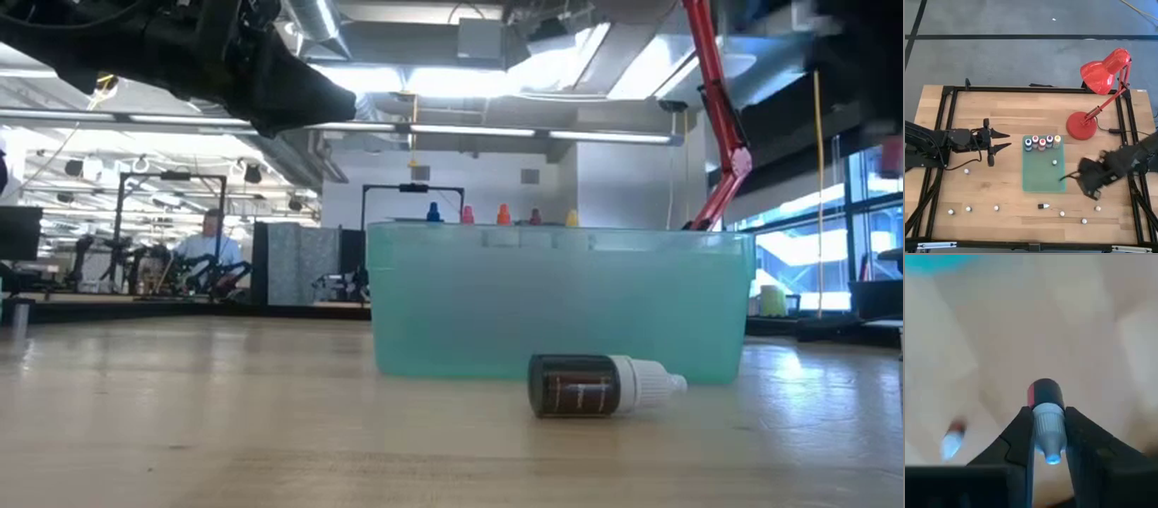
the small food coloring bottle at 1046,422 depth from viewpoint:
0.093 m
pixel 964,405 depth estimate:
0.243 m
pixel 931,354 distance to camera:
0.224 m
